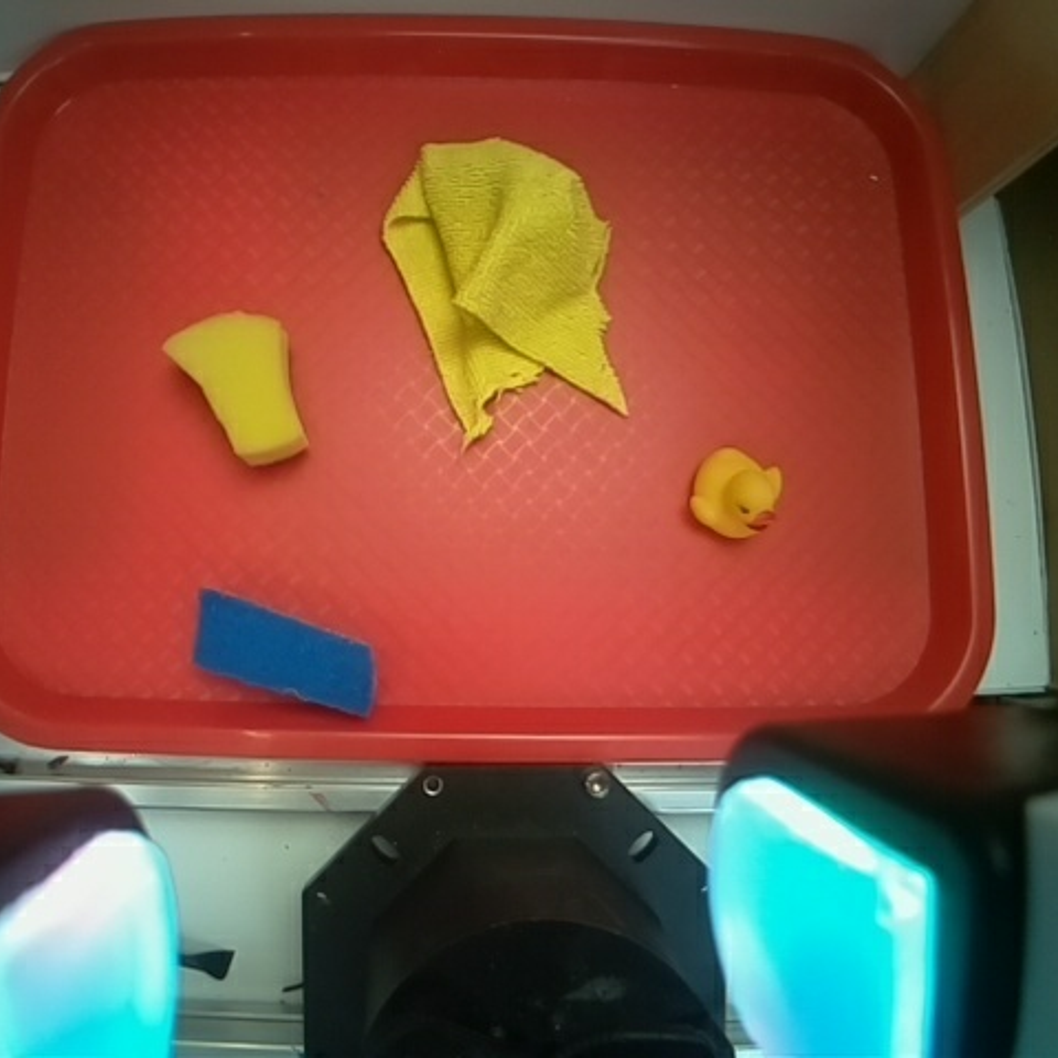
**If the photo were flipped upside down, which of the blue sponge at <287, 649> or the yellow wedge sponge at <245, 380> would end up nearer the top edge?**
The blue sponge.

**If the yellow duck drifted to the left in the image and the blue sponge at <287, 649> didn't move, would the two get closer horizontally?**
Yes.

